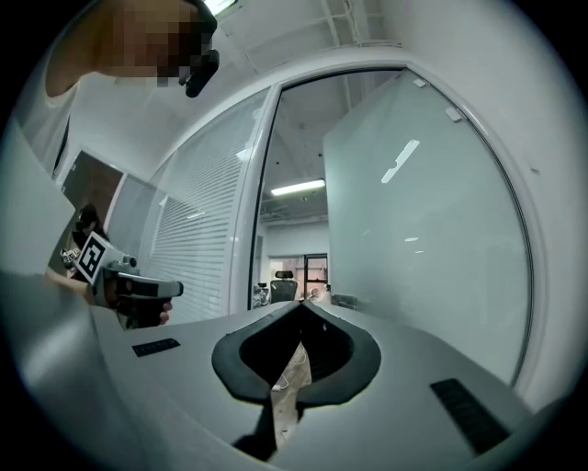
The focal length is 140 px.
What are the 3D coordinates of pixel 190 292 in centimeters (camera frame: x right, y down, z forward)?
(-43.4, 25.0, 47.3)

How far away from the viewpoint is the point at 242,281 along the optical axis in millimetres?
381

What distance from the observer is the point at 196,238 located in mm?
541

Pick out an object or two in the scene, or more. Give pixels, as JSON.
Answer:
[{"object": "chair", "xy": [281, 281]}]

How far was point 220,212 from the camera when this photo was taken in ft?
1.69

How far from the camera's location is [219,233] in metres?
0.48

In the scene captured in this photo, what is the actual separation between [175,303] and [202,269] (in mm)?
291

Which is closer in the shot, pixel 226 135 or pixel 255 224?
pixel 255 224

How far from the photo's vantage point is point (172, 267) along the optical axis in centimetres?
57.8

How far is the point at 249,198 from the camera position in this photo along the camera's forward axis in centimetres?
46.1

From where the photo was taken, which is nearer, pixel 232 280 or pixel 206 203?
pixel 232 280

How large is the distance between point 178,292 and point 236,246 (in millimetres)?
256

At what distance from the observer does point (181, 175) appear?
0.84 meters

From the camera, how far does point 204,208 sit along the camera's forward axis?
573mm

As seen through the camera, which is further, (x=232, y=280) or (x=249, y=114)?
(x=249, y=114)

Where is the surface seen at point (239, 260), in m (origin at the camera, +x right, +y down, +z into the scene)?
(-0.167, 0.087, 0.398)

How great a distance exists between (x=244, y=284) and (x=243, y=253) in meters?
0.09

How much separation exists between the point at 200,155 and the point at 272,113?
573 millimetres
